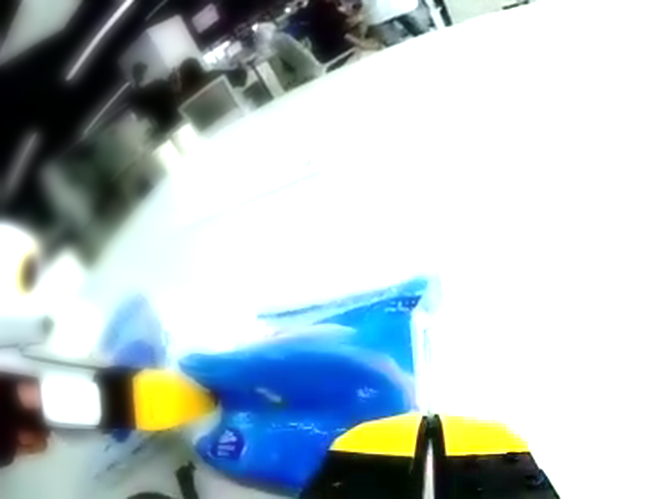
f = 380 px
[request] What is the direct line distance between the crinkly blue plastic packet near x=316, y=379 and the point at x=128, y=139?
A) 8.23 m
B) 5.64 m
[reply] B) 5.64 m
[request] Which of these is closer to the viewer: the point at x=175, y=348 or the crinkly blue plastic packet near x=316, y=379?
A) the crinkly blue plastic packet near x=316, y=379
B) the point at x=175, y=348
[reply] A) the crinkly blue plastic packet near x=316, y=379
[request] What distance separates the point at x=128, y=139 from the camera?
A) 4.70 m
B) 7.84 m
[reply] A) 4.70 m
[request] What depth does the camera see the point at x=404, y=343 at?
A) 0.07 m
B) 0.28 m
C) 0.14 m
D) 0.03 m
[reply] C) 0.14 m
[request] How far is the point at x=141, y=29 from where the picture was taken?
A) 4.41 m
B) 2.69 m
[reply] A) 4.41 m
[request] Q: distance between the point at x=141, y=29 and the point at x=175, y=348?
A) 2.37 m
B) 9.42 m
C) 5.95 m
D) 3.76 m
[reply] C) 5.95 m
